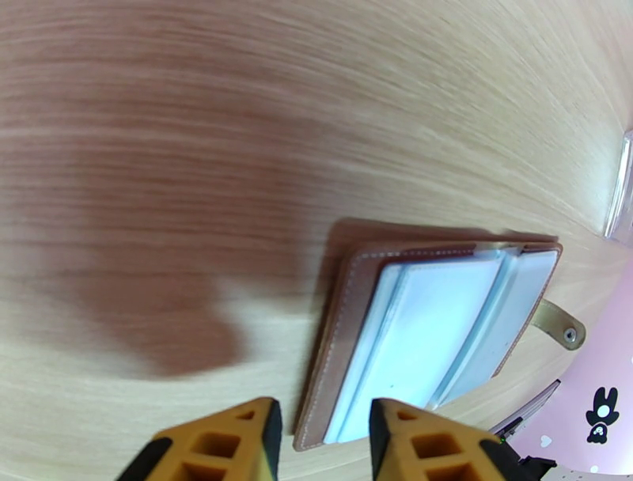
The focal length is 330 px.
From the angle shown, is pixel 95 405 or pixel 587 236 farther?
pixel 587 236

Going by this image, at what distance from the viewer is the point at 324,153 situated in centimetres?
7.9

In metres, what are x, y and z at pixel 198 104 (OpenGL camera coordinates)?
(-0.025, 0.030, -0.062)

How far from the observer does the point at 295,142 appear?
75mm

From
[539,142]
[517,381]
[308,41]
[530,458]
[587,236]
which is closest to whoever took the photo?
[308,41]

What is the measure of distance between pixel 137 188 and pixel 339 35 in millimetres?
57

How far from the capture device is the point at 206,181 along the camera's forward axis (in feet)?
0.231

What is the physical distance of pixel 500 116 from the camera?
9.7cm

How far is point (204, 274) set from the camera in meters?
0.081

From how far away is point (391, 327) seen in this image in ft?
0.328

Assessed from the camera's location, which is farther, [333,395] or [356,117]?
[333,395]

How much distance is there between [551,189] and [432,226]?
0.088 meters

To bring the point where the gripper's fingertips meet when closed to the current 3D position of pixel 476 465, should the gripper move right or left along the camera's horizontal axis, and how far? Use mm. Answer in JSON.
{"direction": "right", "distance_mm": 30}

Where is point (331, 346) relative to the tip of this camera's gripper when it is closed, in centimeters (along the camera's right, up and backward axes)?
(0.1, 1.7, -1.2)

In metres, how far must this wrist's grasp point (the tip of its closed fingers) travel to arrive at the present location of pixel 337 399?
0.022

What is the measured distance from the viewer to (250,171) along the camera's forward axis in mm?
74

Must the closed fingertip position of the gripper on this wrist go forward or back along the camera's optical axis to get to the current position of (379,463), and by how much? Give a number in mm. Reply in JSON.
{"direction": "back", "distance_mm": 17}

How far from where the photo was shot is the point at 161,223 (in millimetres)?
70

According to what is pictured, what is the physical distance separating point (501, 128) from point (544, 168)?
0.047 meters

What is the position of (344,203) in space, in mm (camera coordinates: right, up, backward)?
(7, 12, -88)

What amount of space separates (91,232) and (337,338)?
76 millimetres

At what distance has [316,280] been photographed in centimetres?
9.7

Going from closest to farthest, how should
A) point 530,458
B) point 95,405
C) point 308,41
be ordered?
1. point 308,41
2. point 95,405
3. point 530,458

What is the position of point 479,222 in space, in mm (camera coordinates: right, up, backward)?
(61, 9, -117)

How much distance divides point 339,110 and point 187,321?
0.223 feet

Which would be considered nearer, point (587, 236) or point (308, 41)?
point (308, 41)
